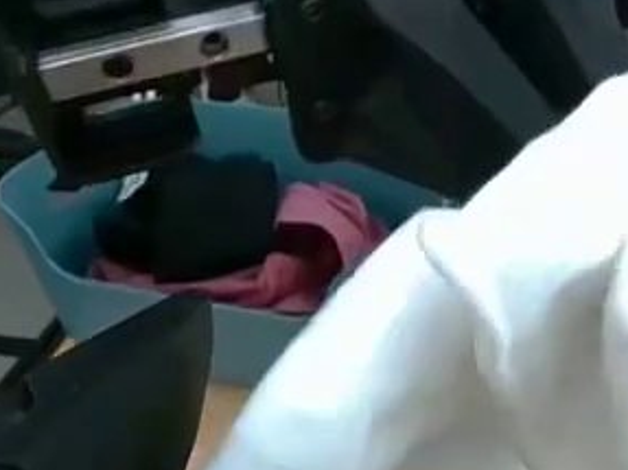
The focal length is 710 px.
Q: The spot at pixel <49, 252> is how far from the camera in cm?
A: 47.6
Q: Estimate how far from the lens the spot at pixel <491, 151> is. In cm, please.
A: 12.9
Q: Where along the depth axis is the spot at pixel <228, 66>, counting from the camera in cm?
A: 16.4
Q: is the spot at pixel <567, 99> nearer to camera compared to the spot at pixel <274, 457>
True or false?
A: false
